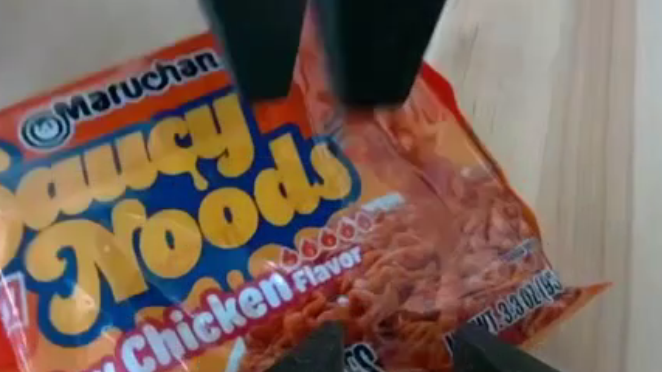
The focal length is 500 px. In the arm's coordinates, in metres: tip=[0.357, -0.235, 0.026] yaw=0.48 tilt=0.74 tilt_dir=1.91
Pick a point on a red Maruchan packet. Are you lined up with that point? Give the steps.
Red Maruchan packet: at (174, 222)
Where the gripper would land, going straight down: (399, 343)
Offset right in the image ≈ -0.050 m
Offset up in the image ≈ 0.026 m
Image right, in the arm's axes = (cos(yaw), sin(yaw)) = (cos(0.48), sin(0.48)) = (0.887, 0.462)
Image up, in the arm's axes = (-sin(yaw), cos(yaw)) = (-0.462, 0.887)
Move = offset right × image right + offset up × image up = -0.050 × (0.887, 0.462) + 0.026 × (-0.462, 0.887) = (-0.056, 0.000) m
Goal = tip + move = (0.357, -0.235) + (-0.056, 0.000) = (0.301, -0.235) m
Length of the move = √((-0.056)² + 0.000²) = 0.056 m
Lined up (within 0.02 m)? 0.056 ≥ 0.02, so no
